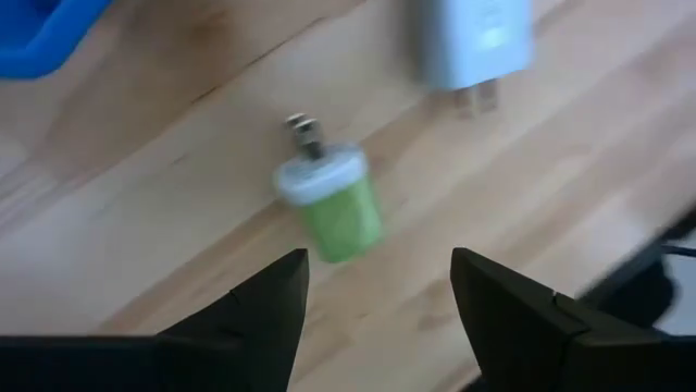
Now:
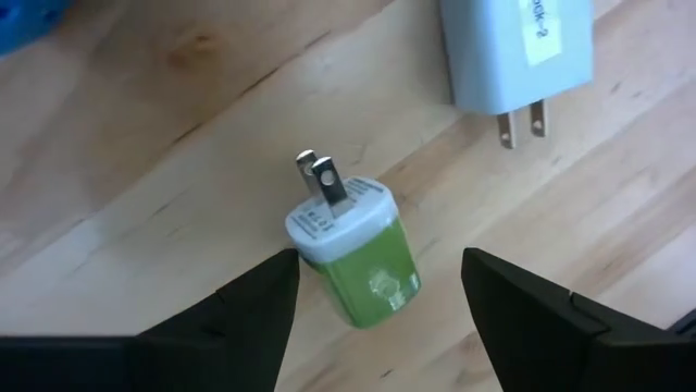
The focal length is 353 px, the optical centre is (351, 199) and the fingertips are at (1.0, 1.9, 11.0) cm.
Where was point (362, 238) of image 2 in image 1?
[335, 186]
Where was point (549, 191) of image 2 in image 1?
[500, 159]
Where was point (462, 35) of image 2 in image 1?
[429, 27]
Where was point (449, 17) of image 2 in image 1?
[419, 13]
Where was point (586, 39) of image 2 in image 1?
[529, 33]
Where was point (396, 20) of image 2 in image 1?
[376, 12]
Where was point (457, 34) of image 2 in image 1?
[425, 26]
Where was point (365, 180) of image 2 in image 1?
[347, 142]
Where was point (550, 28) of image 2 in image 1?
[501, 23]
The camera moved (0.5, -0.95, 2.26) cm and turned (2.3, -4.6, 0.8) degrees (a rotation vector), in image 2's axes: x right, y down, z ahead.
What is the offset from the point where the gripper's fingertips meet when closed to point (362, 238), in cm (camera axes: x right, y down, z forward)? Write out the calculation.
In image 1: (335, 186)
Lens distortion: small
Without the rotation = (335, 186) rotated by (-2.3, 4.6, -0.8) degrees = (363, 200)
Shift in y = 200 - 238 = -38 px
Pixels from centre = 200 - 199 = 1 px
Depth = (focal length * move down - pixels from centre * move ahead) / shift = (353 * (-0.95) - 1 * 2.26) / (-38) = (-335.35 - 2.26) / (-38) = -337.61 / (-38) = 8.9 cm
Right of the camera = (x - centre x) * depth / focal length = (362 - 351) * 8.9 / 353 = 0.3 cm
Down from the camera = (y - centre y) * depth / focal length = (238 - 199) * 8.9 / 353 = 1.0 cm
Offset = (right, down, depth) - fingertips = (0.3, 1.0, 8.9) - (1.0, 1.9, 11.0) = (-0.7, -0.9, -2.1) cm
Between the fingers? maybe
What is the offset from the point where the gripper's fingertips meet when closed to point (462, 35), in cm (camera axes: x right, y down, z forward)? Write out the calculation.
In image 1: (429, 27)
Lens distortion: small
Without the rotation = (429, 27) rotated by (-2.3, 4.6, -0.8) degrees = (455, 40)
Shift in x = 455 - 462 = -7 px, too small to triangulate
Depth ~ 9.3 cm
Right of the camera = (x - centre x) * depth / focal length = (462 - 351) * 9.3 / 353 = 2.9 cm
Down from the camera = (y - centre y) * depth / focal length = (35 - 199) * 9.3 / 353 = -4.3 cm
Offset = (right, down, depth) - fingertips = (2.9, -4.3, 9.3) - (1.0, 1.9, 11.0) = (1.9, -6.2, -1.7) cm
Between the fingers? no
